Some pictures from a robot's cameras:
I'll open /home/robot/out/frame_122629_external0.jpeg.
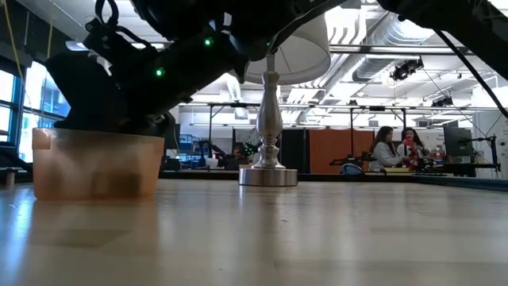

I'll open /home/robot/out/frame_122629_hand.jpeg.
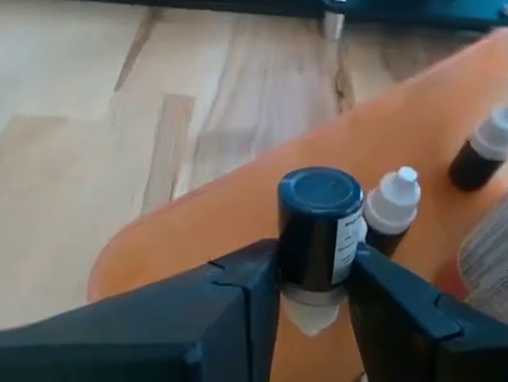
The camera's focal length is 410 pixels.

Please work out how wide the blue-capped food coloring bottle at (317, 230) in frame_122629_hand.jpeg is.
0.7 inches
